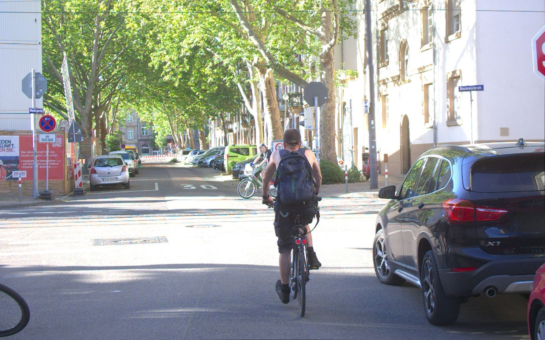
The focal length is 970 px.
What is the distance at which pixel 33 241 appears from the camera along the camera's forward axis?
18.0 meters

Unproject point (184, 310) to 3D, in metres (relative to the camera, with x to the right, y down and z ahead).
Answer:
(-0.86, 1.42, 9.66)

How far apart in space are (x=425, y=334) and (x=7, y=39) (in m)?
33.6

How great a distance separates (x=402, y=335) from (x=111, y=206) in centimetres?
2234

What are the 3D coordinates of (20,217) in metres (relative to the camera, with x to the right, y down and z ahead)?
(-6.56, 1.33, 25.53)

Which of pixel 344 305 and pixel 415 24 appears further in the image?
pixel 415 24

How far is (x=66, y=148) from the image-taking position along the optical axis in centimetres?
3794

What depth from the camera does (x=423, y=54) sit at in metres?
41.4

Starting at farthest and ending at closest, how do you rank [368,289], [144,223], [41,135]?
[41,135]
[144,223]
[368,289]

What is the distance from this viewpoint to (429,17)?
40.4 m

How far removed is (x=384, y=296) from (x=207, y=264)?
11.4ft

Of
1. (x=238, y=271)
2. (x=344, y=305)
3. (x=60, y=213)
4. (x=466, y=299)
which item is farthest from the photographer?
(x=60, y=213)

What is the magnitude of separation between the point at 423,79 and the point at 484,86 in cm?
925

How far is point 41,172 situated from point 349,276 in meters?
27.2

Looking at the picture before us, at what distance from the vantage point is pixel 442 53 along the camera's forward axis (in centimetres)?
3889

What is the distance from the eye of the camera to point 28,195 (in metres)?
36.5

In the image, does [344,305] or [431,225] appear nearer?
[431,225]

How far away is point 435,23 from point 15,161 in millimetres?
17815

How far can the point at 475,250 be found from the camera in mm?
8164

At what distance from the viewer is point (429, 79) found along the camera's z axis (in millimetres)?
40564

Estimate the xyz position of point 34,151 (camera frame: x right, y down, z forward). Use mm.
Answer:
(-9167, -591, 37720)

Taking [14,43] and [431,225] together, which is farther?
[14,43]

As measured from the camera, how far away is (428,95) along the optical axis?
4088cm
